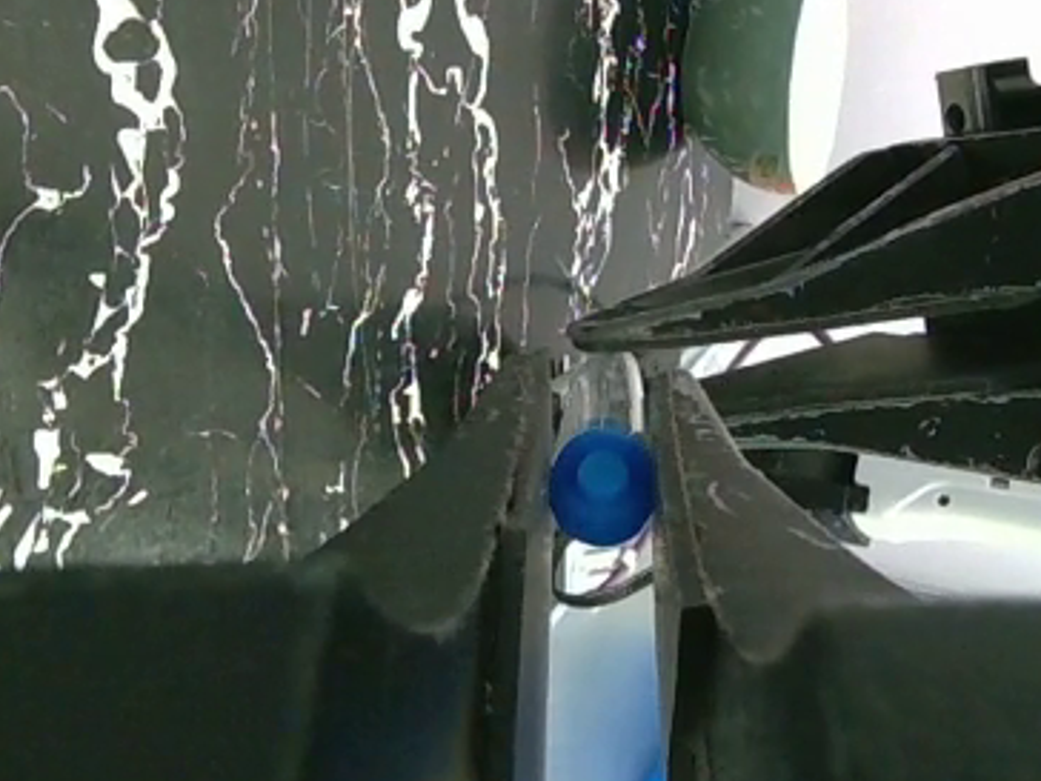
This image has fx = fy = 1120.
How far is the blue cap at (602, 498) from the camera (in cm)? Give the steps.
True size ≈ 1.2 cm
Endpoints: (602, 427), (602, 544)
Size in pixels = 544 - 427 = 117 px
Depth = focal length * true size / size in pixels = 1120 * 1.2 / 117 = 11.5 cm
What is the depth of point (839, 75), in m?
0.742
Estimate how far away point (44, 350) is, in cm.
25.5
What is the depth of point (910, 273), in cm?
17.5
